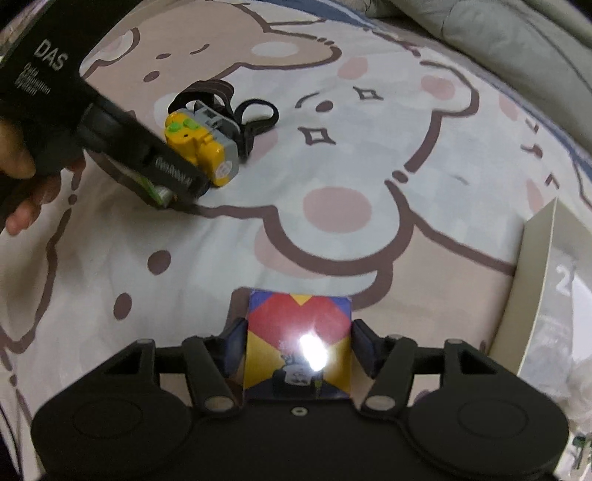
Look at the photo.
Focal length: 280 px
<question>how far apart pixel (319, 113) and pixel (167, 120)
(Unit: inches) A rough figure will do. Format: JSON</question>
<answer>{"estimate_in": 6}</answer>
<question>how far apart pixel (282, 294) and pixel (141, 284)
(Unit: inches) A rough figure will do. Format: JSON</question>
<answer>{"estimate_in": 4}</answer>
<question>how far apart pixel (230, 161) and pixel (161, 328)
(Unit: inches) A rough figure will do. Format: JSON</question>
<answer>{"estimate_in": 5}</answer>
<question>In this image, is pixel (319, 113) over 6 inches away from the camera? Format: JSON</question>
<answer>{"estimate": true}</answer>
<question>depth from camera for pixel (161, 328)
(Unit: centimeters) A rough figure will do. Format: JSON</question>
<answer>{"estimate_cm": 16}</answer>
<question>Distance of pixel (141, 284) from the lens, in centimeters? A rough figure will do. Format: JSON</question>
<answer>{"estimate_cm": 17}</answer>
